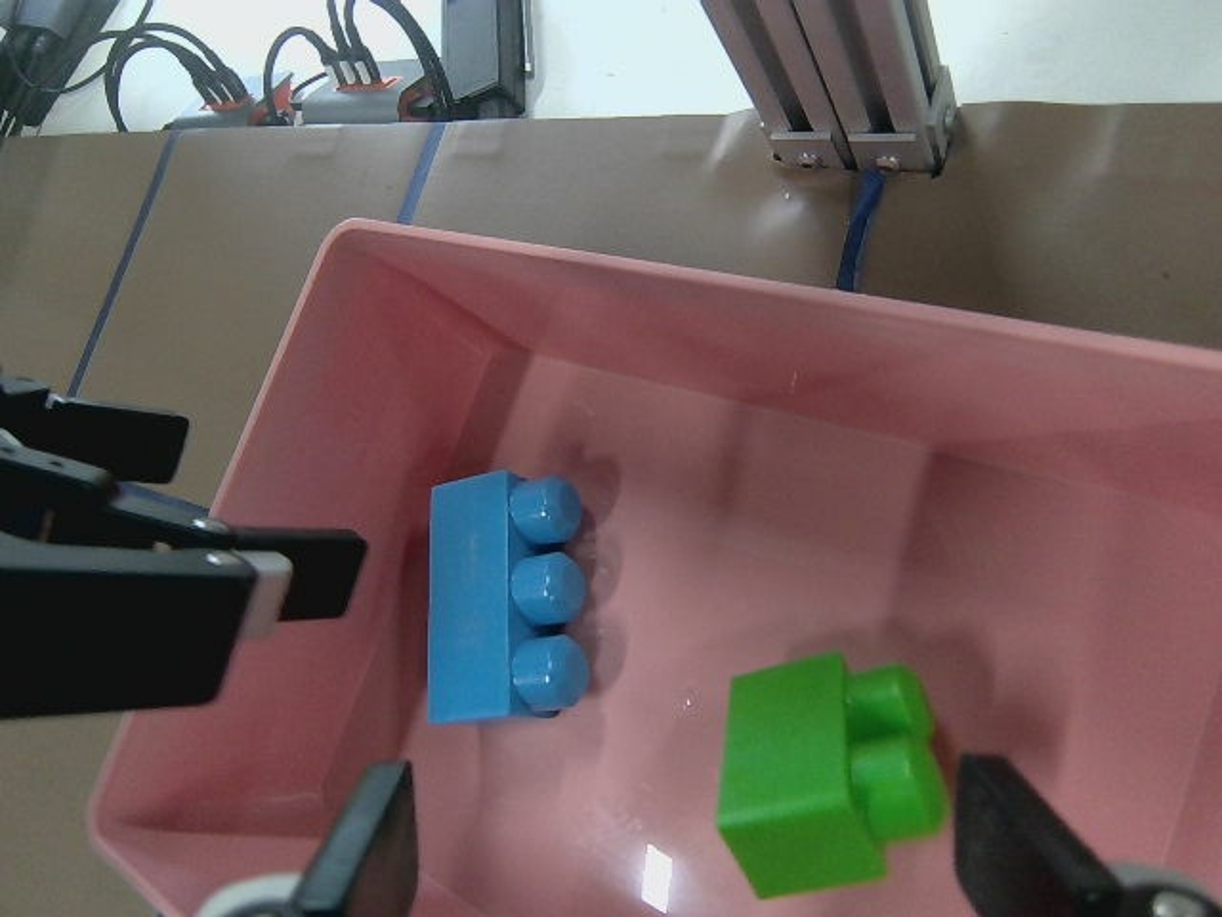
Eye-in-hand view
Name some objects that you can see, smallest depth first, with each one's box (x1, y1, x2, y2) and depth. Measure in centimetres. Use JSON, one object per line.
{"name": "green toy block", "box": [718, 653, 947, 898], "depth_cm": 23.5}
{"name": "pink plastic bin", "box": [92, 222, 1222, 917], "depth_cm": 29.0}
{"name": "blue toy block", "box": [428, 472, 590, 724], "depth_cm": 33.7}

